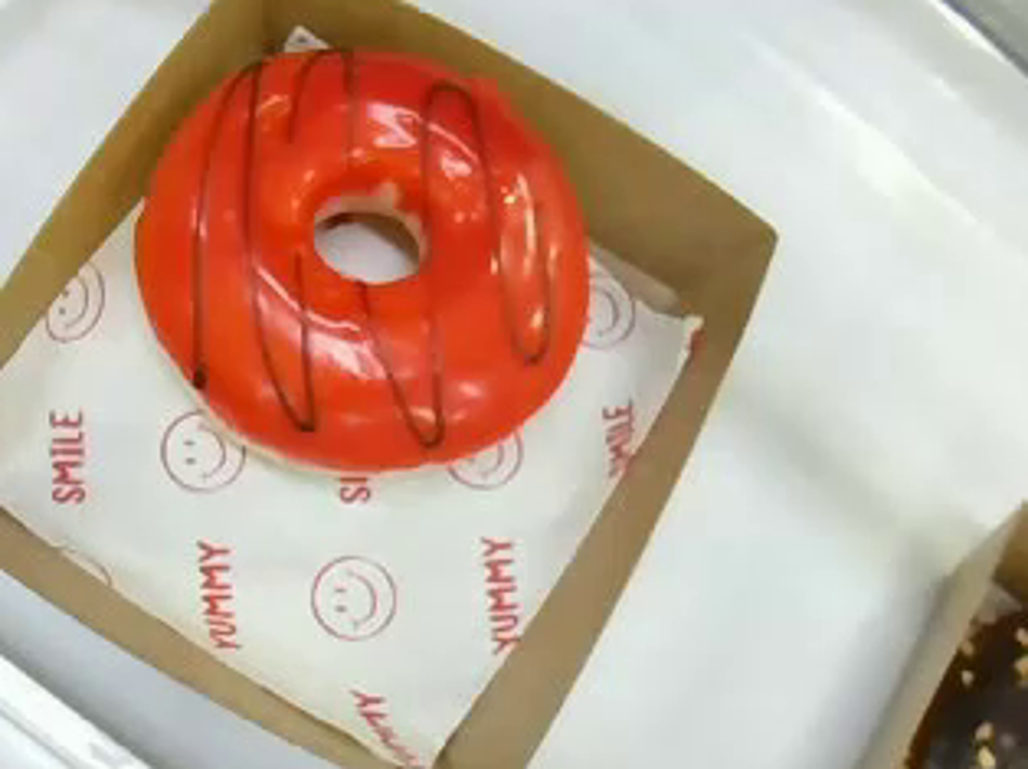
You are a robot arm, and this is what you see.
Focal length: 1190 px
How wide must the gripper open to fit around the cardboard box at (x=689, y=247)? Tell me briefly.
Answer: Around 13.4 cm across.
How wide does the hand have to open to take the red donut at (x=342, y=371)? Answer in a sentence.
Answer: My estimate is 8.9 cm.
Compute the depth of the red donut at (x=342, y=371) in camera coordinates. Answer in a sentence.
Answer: I'd say 22.0 cm.
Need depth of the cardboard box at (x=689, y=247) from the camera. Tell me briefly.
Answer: Approximately 24.7 cm.
